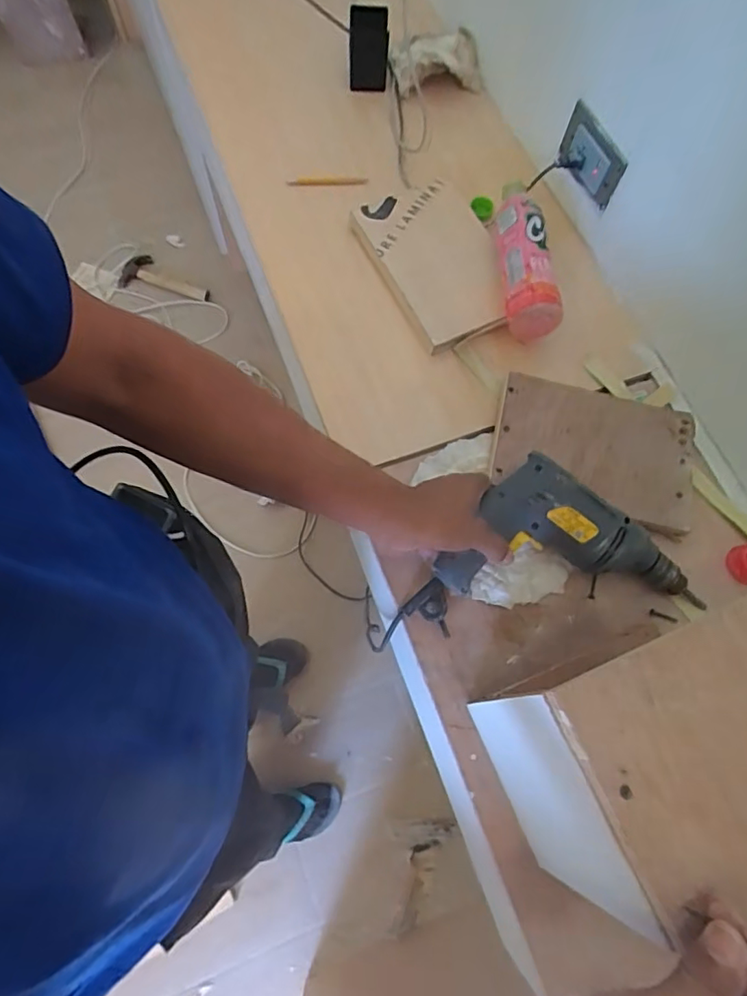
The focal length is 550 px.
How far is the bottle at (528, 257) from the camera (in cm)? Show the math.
Opposite edges: (511, 189), (533, 341)
True span ≈ 19.0 cm
Span in pixels = √((533 - 511)² + (341 - 189)²) = 154 px
Distance from the camera = focal length × true span / span in pixels = 550 × 19.0 / 154 = 67.9 cm
